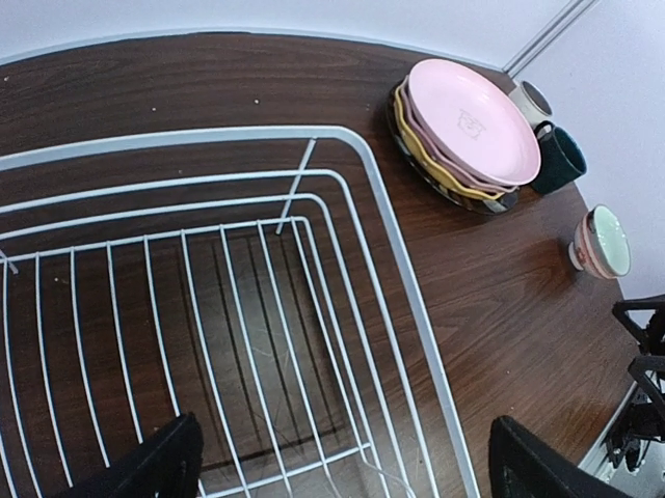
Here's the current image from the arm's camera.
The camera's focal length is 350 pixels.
### Which is the far one, the point at 393,481 or the point at 537,416? Use a full sentence.
In this photo, of the point at 393,481 and the point at 537,416, the more distant one is the point at 537,416.

### Say the depth of the point at 144,475. Use a full sentence.
The distance from the camera to the point at 144,475 is 6 cm.

### Estimate depth: the point at 546,412. Use a full sentence.
From the viewpoint of this photo, the point at 546,412 is 36 cm away.

### Along the optical axis, what's the offset from the point at 187,161 to the point at 189,24? Use a full sentence.
Taking the point at 187,161 as the reference, the point at 189,24 is farther away by 6 cm.

### Tell me how far into the scene the point at 516,454 sits, measured from the camera. Use a full sentence.
The camera sees the point at 516,454 at a depth of 7 cm.

### How far apart, point to point, are the point at 144,475 and the point at 187,161? Use a full sentence.
A straight line from the point at 144,475 to the point at 187,161 would be 29 cm long.

